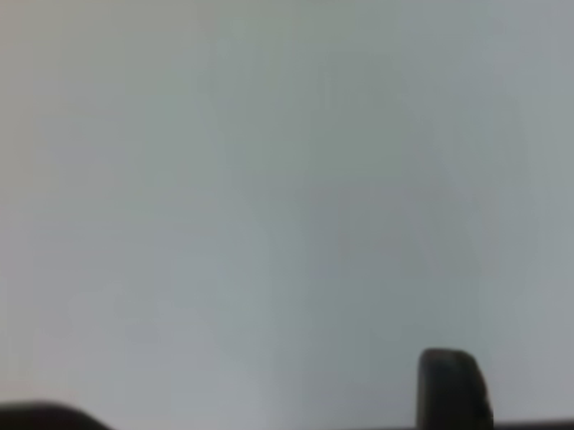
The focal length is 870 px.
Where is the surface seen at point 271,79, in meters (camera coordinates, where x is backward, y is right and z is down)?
(-0.521, -0.010, -0.081)

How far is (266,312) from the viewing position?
471mm

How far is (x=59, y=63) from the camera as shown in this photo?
1.719 feet

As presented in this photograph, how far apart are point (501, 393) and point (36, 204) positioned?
0.888 feet

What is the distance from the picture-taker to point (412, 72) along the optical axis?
524 millimetres

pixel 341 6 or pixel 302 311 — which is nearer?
pixel 302 311

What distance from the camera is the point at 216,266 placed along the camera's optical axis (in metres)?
0.48

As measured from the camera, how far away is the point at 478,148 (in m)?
0.51

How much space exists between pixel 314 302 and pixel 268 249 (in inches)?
1.54

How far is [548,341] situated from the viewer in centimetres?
46.6

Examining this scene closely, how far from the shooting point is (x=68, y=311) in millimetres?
471

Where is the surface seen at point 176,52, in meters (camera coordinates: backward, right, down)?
(-0.528, -0.067, -0.099)

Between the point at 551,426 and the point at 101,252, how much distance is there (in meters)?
0.25

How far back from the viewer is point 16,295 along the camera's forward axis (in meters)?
0.47

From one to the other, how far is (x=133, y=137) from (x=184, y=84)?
0.148 ft

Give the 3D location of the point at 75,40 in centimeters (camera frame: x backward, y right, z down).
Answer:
(-53.0, -12.8, -10.6)

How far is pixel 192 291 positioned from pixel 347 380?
0.10 meters

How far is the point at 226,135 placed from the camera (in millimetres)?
508

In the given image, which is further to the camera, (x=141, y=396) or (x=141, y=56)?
(x=141, y=56)

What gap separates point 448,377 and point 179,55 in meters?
0.44
